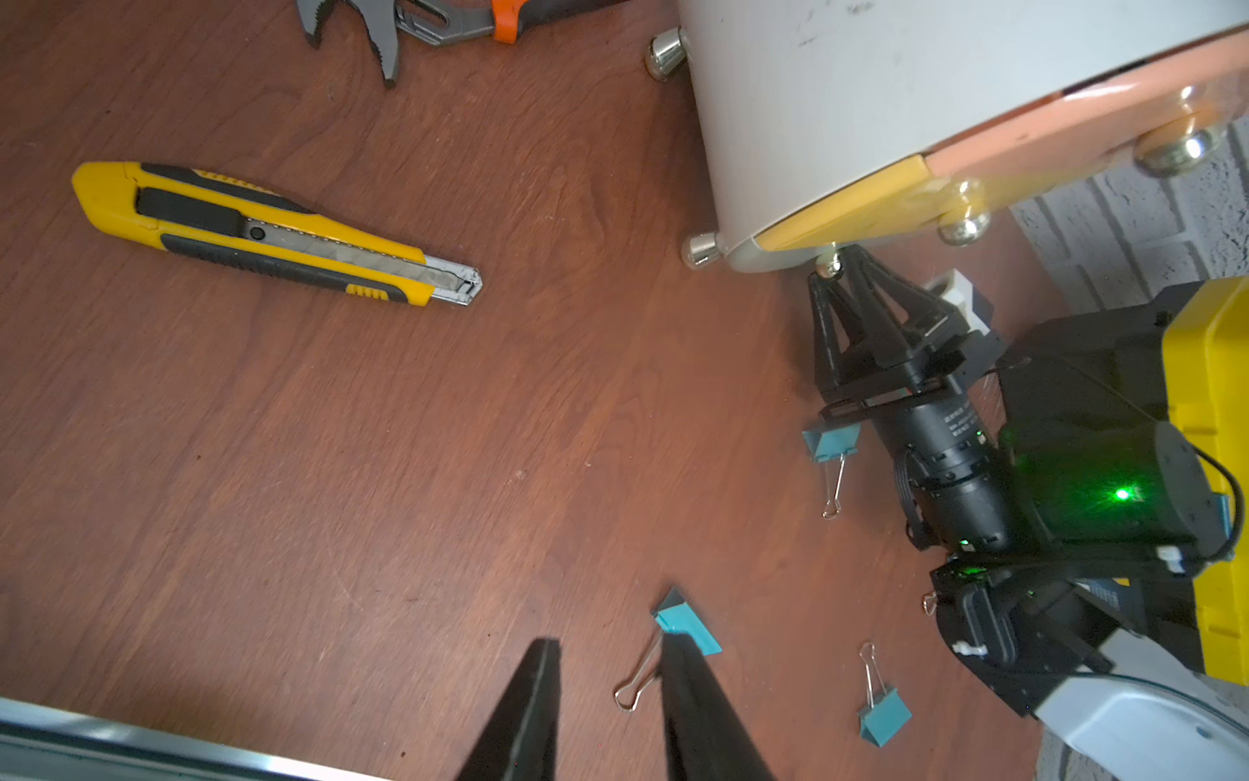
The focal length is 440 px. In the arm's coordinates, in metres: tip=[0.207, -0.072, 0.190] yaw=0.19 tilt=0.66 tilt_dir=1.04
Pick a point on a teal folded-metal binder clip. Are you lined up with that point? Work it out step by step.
Teal folded-metal binder clip: at (830, 443)
Spot straight below the gripper: (475, 496)
Offset right in the image ≈ 0.293 m
Offset up in the image ≈ 0.018 m
Image right, in the arm's axes = (cos(yaw), sin(yaw)) = (cos(0.19), sin(0.19)) = (0.982, 0.189)
Image up, in the arm's axes = (-sin(yaw), cos(yaw)) = (-0.189, 0.982)
Move = offset right × image right + offset up × image up = 0.293 × (0.982, 0.189) + 0.018 × (-0.189, 0.982) = (0.284, 0.073) m
New position = tip + move = (0.207, -0.072) + (0.284, 0.073) = (0.491, 0.001) m
Distance to move = √(0.284² + 0.073²) = 0.293 m
Lined up (within 0.02 m)? 0.293 ≥ 0.02, so no
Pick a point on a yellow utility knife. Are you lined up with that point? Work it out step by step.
Yellow utility knife: at (192, 213)
Spot straight below the gripper: (475, 496)
Offset right in the image ≈ -0.121 m
Offset up in the image ≈ 0.128 m
Image right, in the arm's axes = (cos(yaw), sin(yaw)) = (cos(0.19), sin(0.19)) = (0.982, 0.189)
Image up, in the arm's axes = (-sin(yaw), cos(yaw)) = (-0.189, 0.982)
Move = offset right × image right + offset up × image up = -0.121 × (0.982, 0.189) + 0.128 × (-0.189, 0.982) = (-0.143, 0.103) m
New position = tip + move = (0.207, -0.072) + (-0.143, 0.103) = (0.064, 0.031) m
Distance to move = √((-0.143)² + 0.103²) = 0.176 m
Lined up (within 0.02 m)? 0.176 ≥ 0.02, so no
